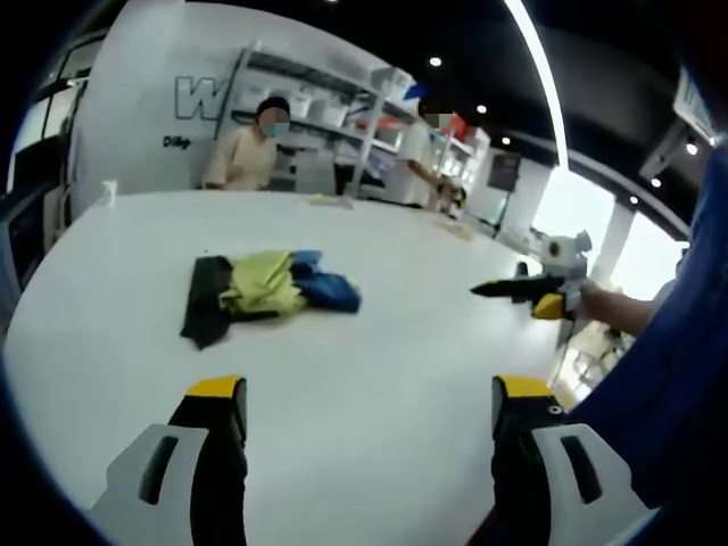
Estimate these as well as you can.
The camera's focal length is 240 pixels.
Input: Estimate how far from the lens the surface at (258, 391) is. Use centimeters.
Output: 21.6 cm
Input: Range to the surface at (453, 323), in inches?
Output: 17.9 in
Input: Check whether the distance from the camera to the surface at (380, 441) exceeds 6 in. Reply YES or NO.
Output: YES
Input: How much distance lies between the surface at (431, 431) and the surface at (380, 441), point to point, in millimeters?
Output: 64 mm
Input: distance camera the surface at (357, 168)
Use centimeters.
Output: 245.7 cm
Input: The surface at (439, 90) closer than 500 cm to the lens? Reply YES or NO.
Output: YES
